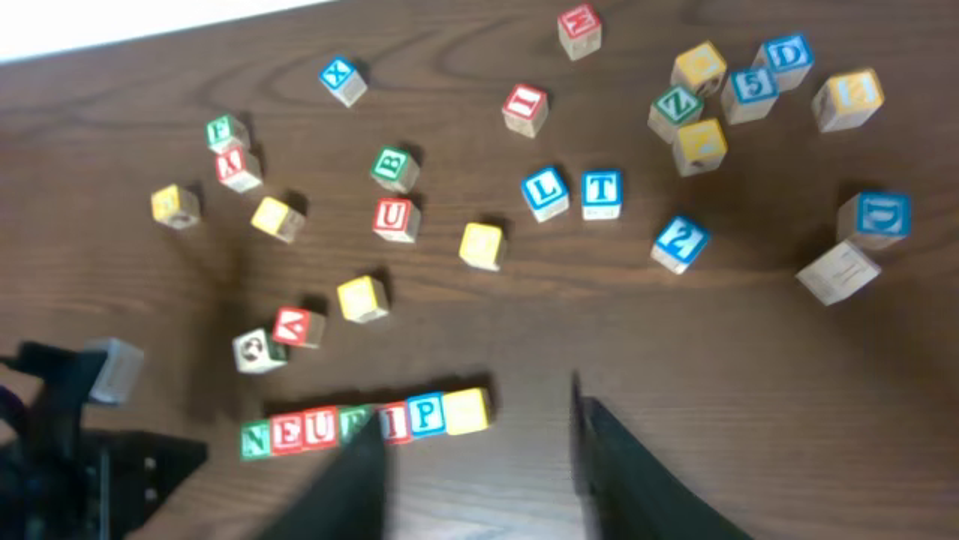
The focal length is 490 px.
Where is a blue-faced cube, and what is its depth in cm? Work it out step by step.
Location: (681, 242)
Edges: (664, 265), (693, 224)
Apparent size = √((693 − 664)² + (265 − 224)²) = 50 px
Actual size ≈ 3.8 cm
Distance = focal length × actual size ÷ apparent size = 490 × 3.8 ÷ 50 = 37.2 cm
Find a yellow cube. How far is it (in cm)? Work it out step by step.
Location: (465, 404)
Edges: (462, 390), (469, 433)
Apparent size = √((469 − 462)² + (433 − 390)²) = 44 px
Actual size ≈ 3.2 cm
Distance = focal length × actual size ÷ apparent size = 490 × 3.2 ÷ 44 = 35.6 cm
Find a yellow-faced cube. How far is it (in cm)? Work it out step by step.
Location: (697, 68)
Edges: (677, 57), (722, 77)
Apparent size = √((722 − 677)² + (77 − 57)²) = 49 px
Actual size ≈ 4.0 cm
Distance = focal length × actual size ÷ apparent size = 490 × 4.0 ÷ 49 = 40.0 cm
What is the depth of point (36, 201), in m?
0.574
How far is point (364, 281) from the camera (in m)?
0.415
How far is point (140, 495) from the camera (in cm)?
32.6
